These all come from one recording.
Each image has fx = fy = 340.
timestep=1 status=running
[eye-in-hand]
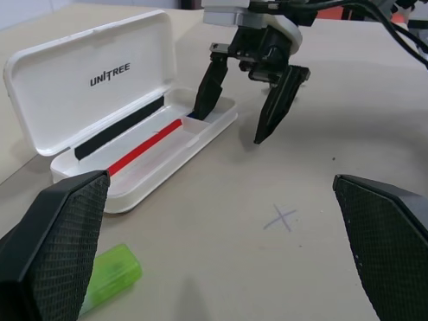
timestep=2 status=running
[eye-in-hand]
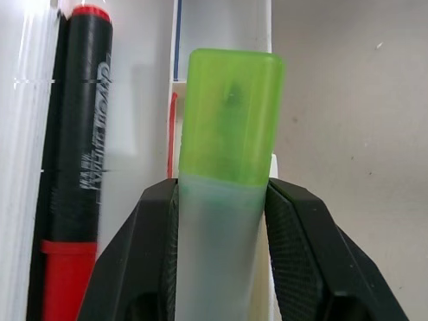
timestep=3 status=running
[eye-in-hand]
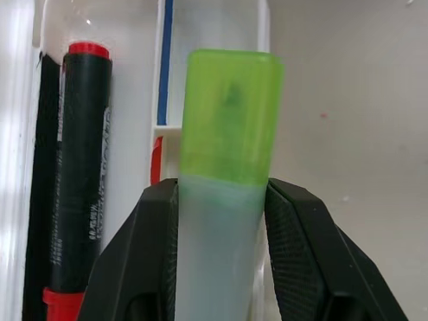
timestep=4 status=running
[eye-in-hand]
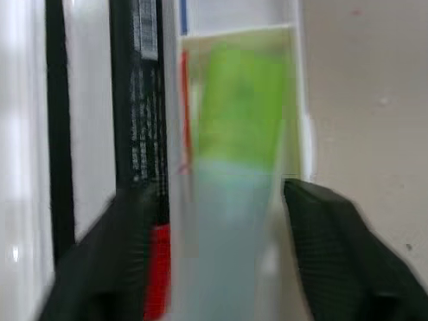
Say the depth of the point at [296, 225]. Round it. 9 cm.
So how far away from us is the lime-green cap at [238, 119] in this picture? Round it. 11 cm.
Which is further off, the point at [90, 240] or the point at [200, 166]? The point at [200, 166].
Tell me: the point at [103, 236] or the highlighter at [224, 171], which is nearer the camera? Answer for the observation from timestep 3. The highlighter at [224, 171].
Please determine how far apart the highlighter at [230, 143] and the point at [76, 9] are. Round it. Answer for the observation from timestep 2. 9 cm.
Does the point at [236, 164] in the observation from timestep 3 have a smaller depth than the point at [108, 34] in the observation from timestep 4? Yes.
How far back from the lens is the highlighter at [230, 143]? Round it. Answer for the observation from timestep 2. 9 cm.
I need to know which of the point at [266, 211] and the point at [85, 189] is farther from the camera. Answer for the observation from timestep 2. The point at [85, 189].
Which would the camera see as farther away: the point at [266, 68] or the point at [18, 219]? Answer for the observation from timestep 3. The point at [18, 219].
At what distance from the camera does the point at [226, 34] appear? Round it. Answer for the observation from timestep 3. 13 cm.
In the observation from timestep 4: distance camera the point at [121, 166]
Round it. 10 cm.
